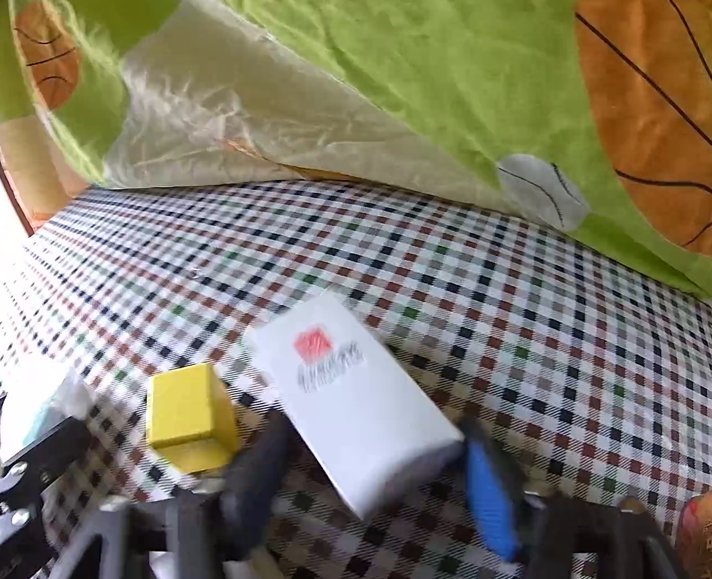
Determine whether the surface at (255,230) is positioned farther from the camera than the surface at (312,60).
A. No
B. Yes
=> B
Determine whether the surface at (442,323) is positioned farther from the camera than the surface at (323,437).
A. No
B. Yes
=> B
Determine whether the surface at (100,250) is positioned farther from the camera than the surface at (471,371).
A. Yes
B. No
=> A
Estimate depth: the surface at (507,210).
A. 20 centimetres
B. 39 centimetres
=> A
What's the as-the-crow-flies distance from the surface at (507,210) to the surface at (255,230)?
A. 72 centimetres
B. 151 centimetres
C. 16 centimetres
D. 34 centimetres
=> C
Determine the distance from the surface at (471,371) to the surface at (100,250).
A. 28 centimetres
B. 113 centimetres
C. 56 centimetres
=> A
